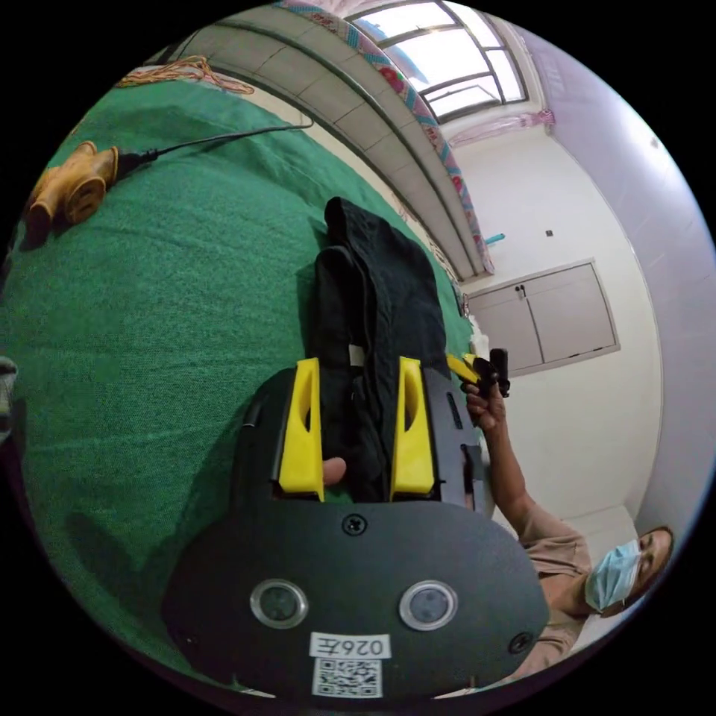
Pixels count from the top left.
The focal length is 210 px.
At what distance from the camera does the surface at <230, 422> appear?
approx. 4.4 in

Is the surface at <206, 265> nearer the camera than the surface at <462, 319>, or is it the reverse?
the surface at <206, 265>

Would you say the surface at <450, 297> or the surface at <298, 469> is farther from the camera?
the surface at <450, 297>

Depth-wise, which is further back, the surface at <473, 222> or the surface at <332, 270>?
the surface at <473, 222>

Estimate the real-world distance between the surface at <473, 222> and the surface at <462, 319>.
approx. 41.8 in

